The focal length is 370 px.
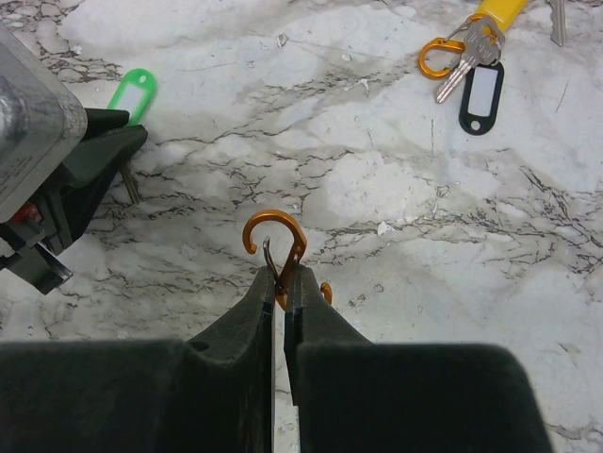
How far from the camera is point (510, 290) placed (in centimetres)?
22.8

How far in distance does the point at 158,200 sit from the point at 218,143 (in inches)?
2.04

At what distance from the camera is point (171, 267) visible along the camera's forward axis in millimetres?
234

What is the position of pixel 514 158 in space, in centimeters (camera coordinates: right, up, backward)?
(13.1, 4.3, -22.8)

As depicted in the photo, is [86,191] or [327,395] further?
[86,191]

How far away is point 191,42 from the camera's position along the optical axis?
0.765 feet

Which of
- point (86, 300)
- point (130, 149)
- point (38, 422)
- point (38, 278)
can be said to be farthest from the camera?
point (86, 300)

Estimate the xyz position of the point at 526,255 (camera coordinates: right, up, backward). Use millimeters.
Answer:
(138, -17, -228)

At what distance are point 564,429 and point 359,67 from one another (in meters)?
0.258

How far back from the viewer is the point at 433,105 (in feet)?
0.752

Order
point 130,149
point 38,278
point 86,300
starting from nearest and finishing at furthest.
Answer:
point 38,278, point 130,149, point 86,300

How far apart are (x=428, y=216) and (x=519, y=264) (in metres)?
0.064

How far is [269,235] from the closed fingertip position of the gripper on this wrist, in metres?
0.085

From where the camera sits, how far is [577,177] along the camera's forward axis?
8.92 inches

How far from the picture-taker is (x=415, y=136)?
9.03 inches

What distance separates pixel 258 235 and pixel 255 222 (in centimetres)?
9.9

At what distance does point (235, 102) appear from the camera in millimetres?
232

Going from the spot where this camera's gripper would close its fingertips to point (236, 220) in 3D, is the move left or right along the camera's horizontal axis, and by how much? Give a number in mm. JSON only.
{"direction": "left", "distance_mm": 35}

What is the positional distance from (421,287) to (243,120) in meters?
0.152

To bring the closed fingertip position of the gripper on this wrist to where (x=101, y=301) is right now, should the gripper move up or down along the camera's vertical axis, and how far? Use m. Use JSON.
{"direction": "down", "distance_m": 0.028}

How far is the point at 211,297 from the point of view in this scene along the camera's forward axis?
0.764 ft

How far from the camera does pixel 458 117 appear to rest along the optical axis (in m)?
0.229

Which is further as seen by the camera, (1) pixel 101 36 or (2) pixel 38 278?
(1) pixel 101 36

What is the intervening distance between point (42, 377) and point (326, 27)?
245 mm

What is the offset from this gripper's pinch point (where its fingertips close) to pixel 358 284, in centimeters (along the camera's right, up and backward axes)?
(4.1, -1.7, -8.1)

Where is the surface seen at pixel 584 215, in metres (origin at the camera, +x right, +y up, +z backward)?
(0.174, 0.008, -0.227)
